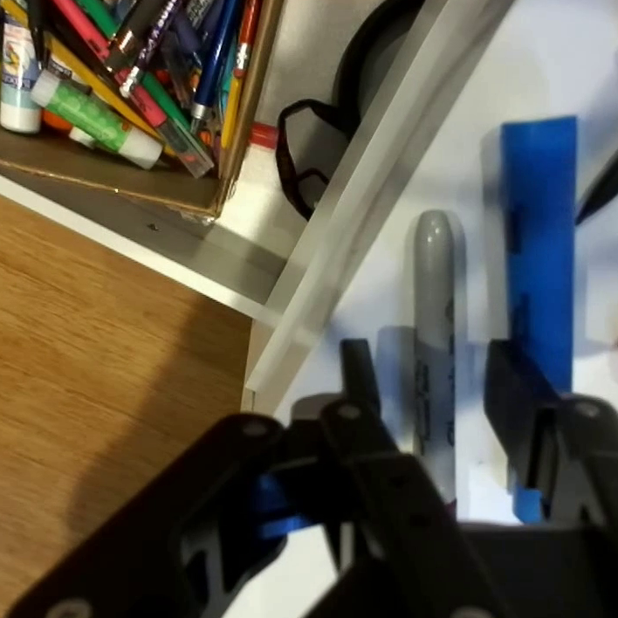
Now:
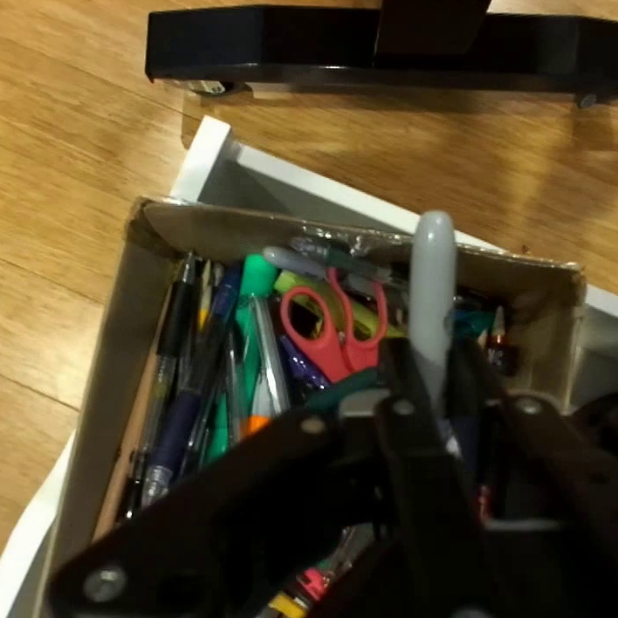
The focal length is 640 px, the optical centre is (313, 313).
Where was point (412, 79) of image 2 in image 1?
out of view
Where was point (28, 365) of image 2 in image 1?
out of view
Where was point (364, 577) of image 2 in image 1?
on the gripper
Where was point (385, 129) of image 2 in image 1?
out of view
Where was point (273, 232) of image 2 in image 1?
out of view
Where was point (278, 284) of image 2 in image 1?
out of view
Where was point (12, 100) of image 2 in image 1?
out of view
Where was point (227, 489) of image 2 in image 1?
on the gripper
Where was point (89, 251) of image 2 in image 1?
out of view
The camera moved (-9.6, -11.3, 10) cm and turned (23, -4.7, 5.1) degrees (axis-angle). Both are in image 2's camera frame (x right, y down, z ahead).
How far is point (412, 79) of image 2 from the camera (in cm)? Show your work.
Match in image 1: out of view, so can't triangulate
Estimated depth ≈ 74.7 cm
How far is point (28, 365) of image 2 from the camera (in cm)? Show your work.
Match in image 1: out of view, so can't triangulate
Estimated depth ≈ 83.2 cm
